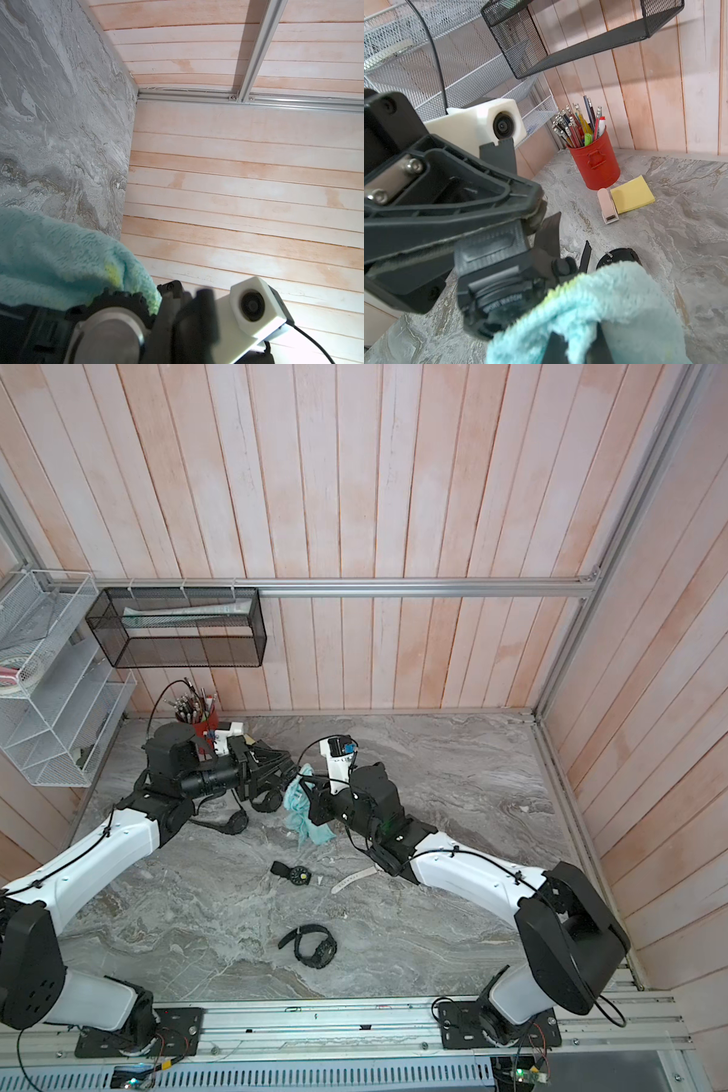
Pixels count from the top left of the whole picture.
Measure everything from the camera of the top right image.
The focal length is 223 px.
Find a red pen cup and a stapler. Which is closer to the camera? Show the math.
Red pen cup: at (594, 162), depth ≈ 49.3 cm
Stapler: at (606, 207), depth ≈ 44.2 cm
Comparison: 44.2 < 49.3
Closer to the camera: stapler
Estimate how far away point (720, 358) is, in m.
0.246
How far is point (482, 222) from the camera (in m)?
0.096
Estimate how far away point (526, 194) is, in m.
0.100
